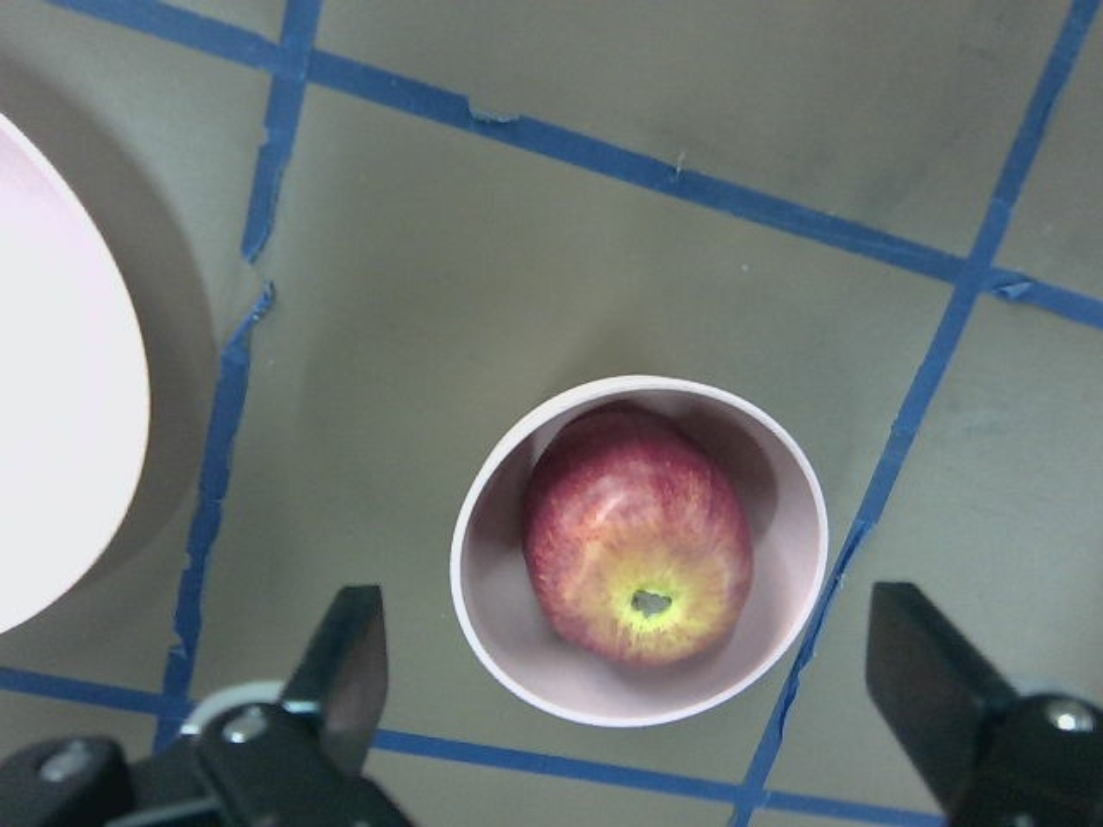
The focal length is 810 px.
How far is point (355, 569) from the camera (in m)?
0.30
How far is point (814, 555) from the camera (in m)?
0.26
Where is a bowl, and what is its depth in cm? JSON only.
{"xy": [545, 671], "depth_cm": 27.0}
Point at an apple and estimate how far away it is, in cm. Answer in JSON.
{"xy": [633, 533], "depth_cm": 23.1}
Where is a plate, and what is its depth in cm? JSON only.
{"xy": [74, 378], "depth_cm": 25.6}
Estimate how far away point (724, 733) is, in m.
0.34
